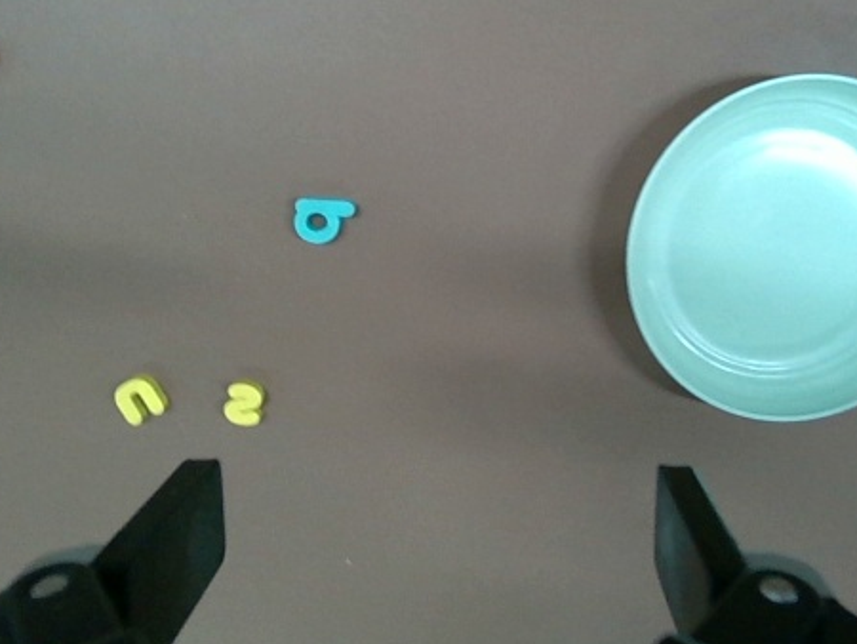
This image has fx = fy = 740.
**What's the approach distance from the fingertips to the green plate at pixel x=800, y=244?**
Around 26.4 centimetres

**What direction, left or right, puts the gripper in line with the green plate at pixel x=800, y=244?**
Right

